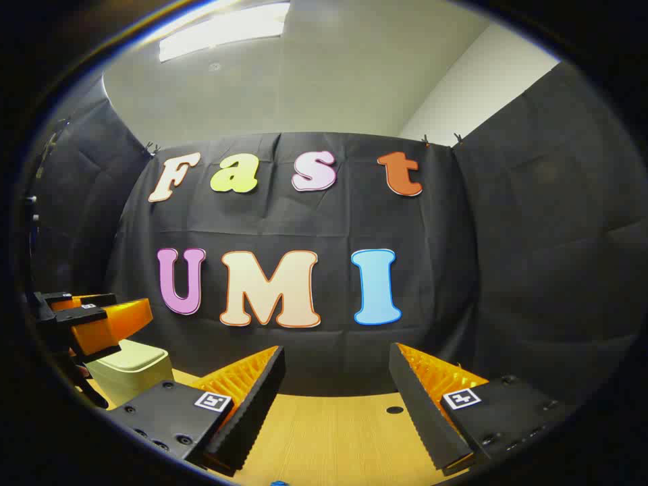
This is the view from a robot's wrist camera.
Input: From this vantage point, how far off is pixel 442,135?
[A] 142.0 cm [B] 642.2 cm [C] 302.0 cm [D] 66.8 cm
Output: A
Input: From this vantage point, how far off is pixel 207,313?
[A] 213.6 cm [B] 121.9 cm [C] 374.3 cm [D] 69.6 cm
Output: D
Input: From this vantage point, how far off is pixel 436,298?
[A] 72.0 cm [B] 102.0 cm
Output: A
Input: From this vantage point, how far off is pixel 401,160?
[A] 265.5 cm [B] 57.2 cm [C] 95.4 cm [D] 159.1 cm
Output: C
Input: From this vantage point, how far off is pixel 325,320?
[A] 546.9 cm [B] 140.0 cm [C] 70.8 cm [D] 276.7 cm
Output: C
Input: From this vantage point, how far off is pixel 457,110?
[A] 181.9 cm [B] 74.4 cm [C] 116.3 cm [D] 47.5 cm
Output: C
